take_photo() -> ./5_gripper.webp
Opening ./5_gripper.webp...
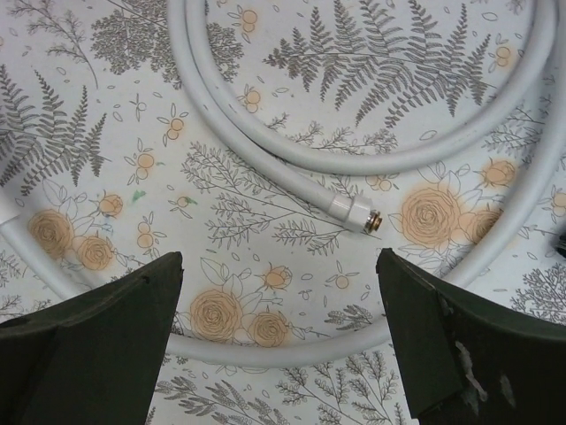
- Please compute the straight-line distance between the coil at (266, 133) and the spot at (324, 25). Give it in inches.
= 3.5
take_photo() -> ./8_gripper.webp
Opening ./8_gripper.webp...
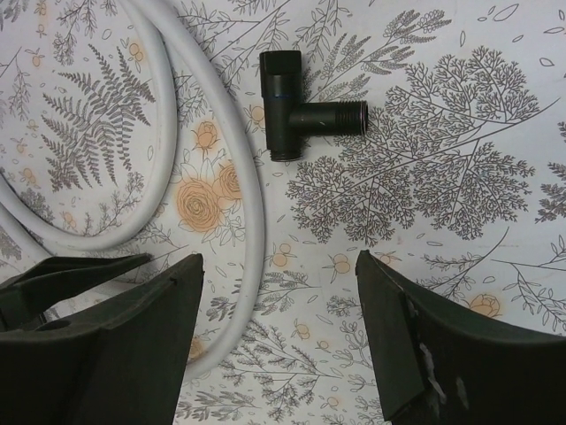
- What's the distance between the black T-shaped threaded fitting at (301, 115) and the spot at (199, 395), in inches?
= 11.4
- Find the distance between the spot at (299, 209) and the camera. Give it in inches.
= 9.6
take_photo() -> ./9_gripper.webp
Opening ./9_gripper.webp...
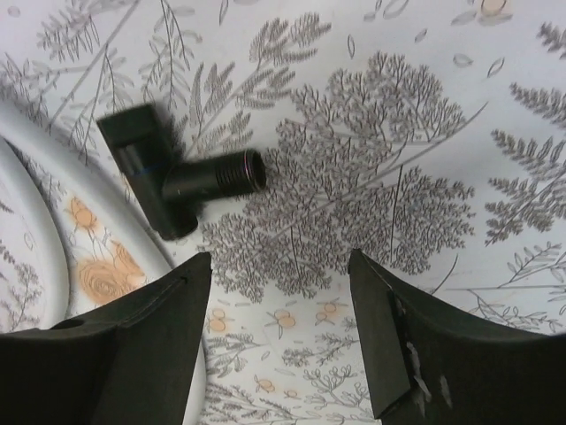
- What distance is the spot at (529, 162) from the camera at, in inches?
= 5.6
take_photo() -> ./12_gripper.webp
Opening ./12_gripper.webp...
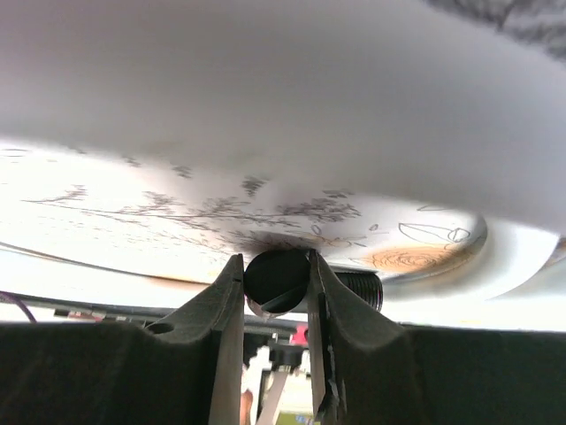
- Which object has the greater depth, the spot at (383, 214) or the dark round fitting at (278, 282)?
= dark round fitting at (278, 282)
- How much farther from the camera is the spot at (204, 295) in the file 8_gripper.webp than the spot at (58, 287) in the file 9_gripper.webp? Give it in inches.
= 2.5
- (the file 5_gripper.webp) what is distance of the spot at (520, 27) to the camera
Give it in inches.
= 9.4
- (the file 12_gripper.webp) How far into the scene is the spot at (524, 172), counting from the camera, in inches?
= 2.8
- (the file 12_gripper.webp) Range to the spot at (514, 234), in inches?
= 3.8
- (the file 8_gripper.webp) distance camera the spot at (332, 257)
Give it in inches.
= 9.7
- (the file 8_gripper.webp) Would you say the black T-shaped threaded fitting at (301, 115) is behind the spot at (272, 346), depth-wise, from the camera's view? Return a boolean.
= False
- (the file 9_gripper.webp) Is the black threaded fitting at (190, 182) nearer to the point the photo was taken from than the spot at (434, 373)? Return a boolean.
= False
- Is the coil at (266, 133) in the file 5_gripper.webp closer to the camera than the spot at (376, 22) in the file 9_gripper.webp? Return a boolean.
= False
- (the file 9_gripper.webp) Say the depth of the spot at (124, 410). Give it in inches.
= 2.8
